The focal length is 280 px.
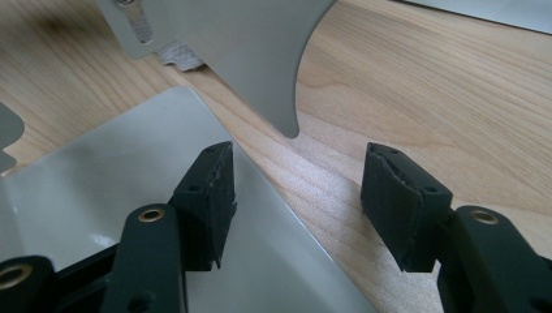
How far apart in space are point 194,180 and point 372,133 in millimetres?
83

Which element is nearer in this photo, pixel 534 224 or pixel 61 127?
pixel 534 224

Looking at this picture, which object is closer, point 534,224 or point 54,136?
point 534,224

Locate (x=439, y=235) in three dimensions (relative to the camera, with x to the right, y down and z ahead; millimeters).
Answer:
(39, 19, 68)

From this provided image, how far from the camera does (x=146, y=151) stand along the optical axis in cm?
12.1

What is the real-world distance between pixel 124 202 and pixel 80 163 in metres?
0.03

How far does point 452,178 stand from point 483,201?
13 millimetres

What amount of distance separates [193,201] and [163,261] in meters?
0.02

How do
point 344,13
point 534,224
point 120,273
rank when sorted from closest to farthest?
point 120,273 < point 534,224 < point 344,13

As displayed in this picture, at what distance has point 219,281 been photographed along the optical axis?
3.74 inches

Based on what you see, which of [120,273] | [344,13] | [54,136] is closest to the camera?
[120,273]

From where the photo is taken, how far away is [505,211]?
105 mm

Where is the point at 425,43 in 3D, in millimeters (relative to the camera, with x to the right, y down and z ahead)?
(81, -61, 152)

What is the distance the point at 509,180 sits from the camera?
11.2cm

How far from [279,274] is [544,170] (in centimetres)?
11.4

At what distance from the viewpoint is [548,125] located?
0.407ft

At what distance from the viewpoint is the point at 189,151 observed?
0.397 feet

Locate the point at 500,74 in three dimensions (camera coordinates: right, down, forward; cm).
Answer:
(11.2, -4.0, 14.0)

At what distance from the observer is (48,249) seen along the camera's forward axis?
101mm

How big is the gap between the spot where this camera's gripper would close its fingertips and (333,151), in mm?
19

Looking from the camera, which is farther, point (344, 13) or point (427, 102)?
point (344, 13)

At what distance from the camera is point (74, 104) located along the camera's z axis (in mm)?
136

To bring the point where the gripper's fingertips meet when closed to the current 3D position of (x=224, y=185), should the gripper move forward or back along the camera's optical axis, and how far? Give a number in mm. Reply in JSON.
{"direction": "back", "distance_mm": 30}

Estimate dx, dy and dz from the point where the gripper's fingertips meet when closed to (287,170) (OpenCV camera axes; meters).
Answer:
(-0.004, -0.001, 0.003)

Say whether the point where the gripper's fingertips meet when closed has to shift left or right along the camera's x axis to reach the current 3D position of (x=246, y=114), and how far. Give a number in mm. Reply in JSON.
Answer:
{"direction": "left", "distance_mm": 22}

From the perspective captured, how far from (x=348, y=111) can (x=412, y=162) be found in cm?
5.5

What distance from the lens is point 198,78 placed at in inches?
5.61
